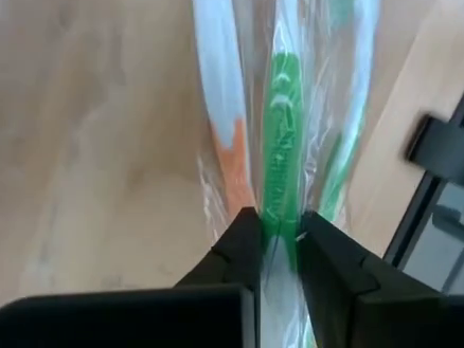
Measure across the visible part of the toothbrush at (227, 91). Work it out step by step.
Real span: about 1.4 cm
Endpoints: (204, 94), (244, 89)
Apparent span = sqrt((244 - 204)^2 + (94 - 89)^2) = 40 px
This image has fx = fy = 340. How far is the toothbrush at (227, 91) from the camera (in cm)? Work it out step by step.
Distance from the camera = focal length * real span / apparent span = 340 * 1.4 / 40 = 11.9 cm
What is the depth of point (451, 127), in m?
0.172
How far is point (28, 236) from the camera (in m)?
0.115
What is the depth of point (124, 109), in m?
0.115
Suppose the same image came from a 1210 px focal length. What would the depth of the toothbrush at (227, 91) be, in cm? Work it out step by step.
Distance from the camera = focal length * real span / apparent span = 1210 * 1.4 / 40 = 42.4 cm
